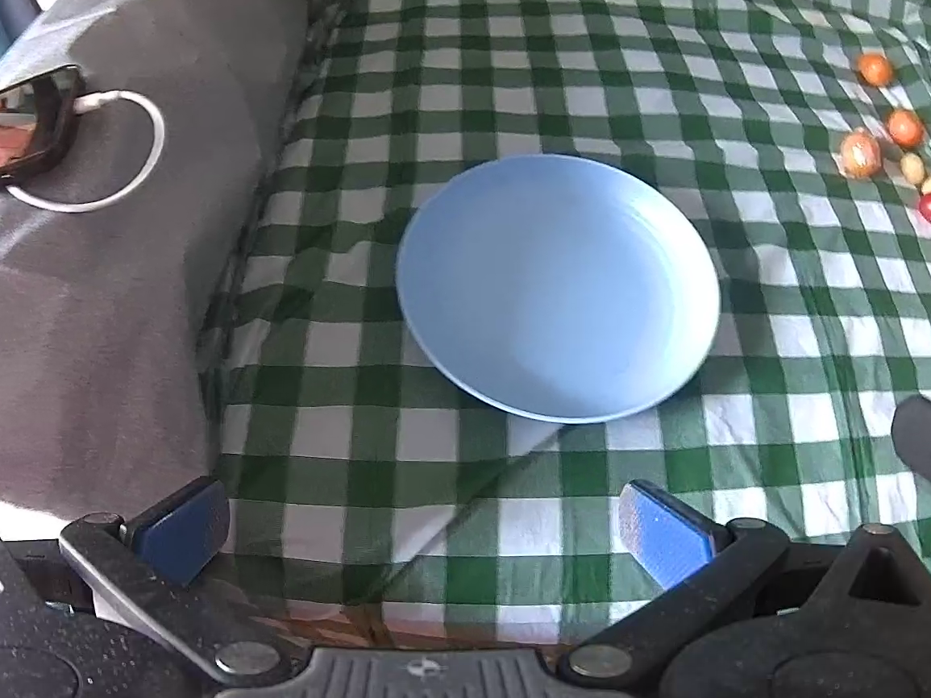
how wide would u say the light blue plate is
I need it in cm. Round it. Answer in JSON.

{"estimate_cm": 20}

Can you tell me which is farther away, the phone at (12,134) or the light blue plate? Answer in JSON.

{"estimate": "light blue plate"}

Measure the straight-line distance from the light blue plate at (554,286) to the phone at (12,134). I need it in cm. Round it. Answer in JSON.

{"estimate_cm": 33}

